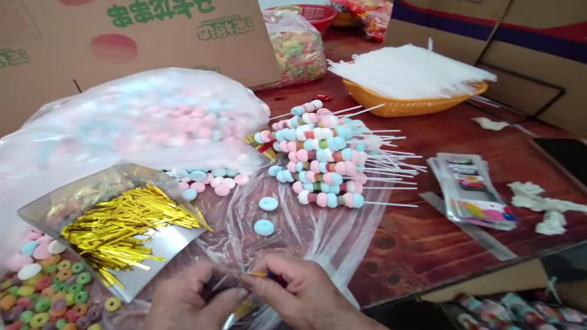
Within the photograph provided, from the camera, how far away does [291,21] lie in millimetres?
755

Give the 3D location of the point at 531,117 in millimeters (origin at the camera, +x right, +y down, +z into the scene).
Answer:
(481, -141, 695)

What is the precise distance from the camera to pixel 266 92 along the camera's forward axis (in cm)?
71.0

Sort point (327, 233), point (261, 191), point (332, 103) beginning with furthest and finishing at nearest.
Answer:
1. point (332, 103)
2. point (261, 191)
3. point (327, 233)

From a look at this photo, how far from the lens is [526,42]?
1.911 ft

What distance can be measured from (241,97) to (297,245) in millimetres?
338

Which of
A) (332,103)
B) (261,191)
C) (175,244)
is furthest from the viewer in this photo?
(332,103)

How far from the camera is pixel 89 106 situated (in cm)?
40.0

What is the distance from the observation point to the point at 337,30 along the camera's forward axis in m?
1.093

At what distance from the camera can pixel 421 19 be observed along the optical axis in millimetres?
710

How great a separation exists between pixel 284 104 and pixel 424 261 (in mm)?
466

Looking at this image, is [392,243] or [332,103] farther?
[332,103]

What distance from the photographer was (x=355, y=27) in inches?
44.40

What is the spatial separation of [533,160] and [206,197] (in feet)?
1.857

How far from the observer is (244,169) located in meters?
0.471

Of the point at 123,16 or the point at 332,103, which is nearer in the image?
the point at 123,16

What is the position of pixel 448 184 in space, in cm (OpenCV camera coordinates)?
(22.0, 3.4, 48.1)

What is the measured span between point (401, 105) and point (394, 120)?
6.2 cm

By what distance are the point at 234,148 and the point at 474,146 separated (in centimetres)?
44.1

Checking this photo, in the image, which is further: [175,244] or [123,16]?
[123,16]

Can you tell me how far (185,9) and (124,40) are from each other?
16.4 cm

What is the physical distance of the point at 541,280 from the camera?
77.6cm

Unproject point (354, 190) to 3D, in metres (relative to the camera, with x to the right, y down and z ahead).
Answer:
(0.087, 0.050, 0.465)
